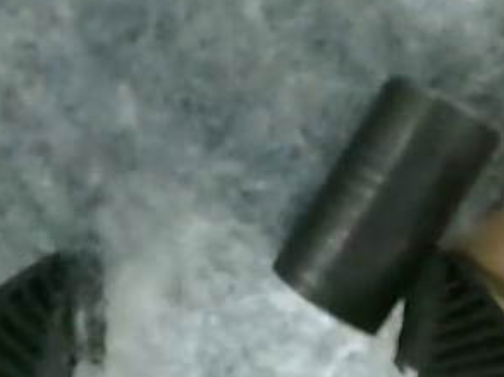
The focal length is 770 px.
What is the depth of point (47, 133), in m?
0.114
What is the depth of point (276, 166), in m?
0.117
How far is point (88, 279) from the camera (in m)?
0.117
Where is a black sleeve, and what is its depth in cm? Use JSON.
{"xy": [387, 202], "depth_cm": 10.8}
